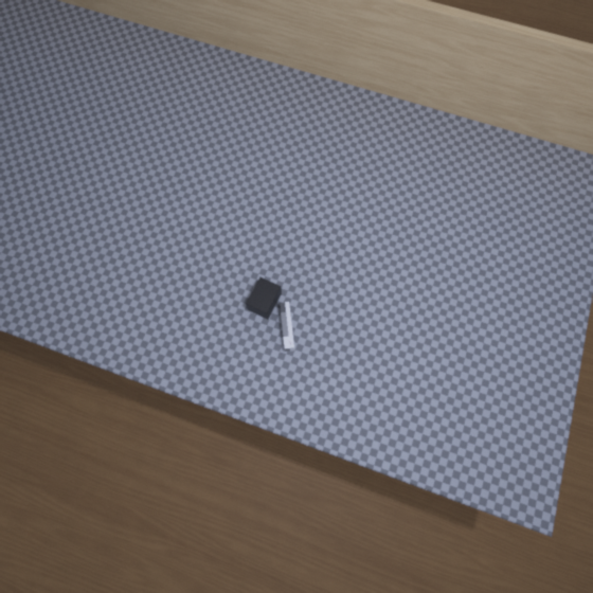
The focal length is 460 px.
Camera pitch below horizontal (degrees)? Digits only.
72
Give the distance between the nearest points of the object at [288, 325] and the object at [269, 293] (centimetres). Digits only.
1
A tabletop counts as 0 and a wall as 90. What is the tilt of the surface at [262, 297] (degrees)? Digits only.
0
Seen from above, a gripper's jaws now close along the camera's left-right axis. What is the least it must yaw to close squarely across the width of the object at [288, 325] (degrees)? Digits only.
7
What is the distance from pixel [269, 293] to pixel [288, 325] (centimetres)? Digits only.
7
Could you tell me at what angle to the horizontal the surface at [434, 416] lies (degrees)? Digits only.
0
